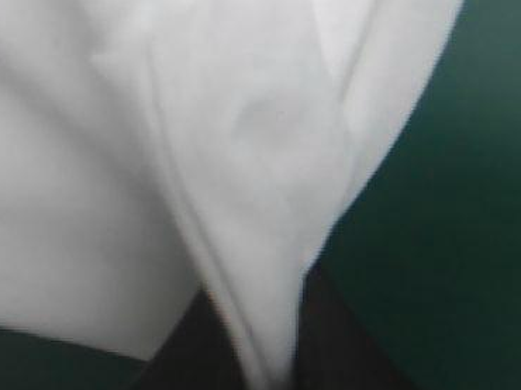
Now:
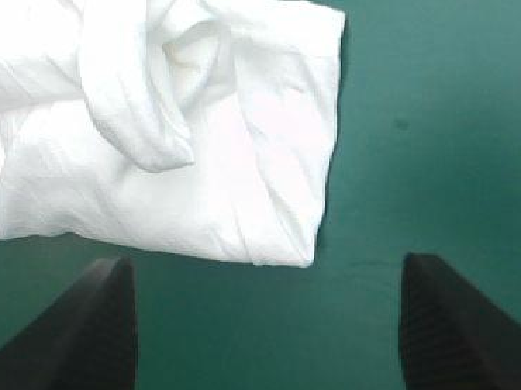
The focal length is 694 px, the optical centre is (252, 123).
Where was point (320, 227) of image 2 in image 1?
out of view
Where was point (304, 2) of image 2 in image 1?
out of view
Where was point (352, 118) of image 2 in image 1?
out of view
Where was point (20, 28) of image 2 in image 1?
out of view
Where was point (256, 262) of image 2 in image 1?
out of view
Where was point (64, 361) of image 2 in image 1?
on the gripper
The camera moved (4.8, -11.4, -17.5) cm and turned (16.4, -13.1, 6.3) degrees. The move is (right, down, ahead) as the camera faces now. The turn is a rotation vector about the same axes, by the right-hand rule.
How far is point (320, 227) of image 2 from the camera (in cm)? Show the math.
In image 1: out of view, so can't triangulate
Estimated depth ~ 26.6 cm
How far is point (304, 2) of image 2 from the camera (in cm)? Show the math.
In image 1: out of view, so can't triangulate
Estimated depth ~ 26.3 cm
